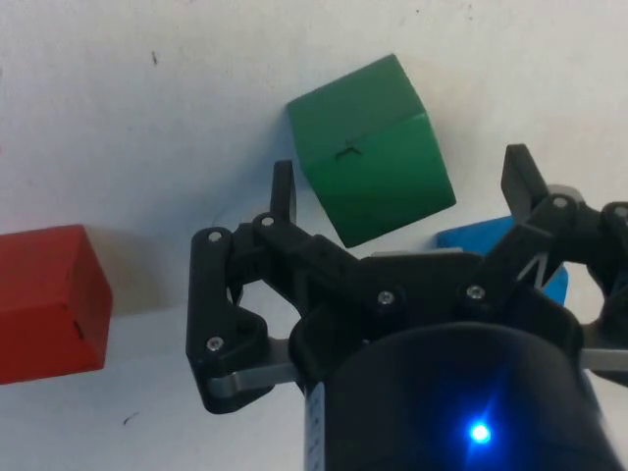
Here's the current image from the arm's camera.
Q1. Does a 10 cm opening suffice to grasp the green block across its width? Reply YES or NO.
A1. YES

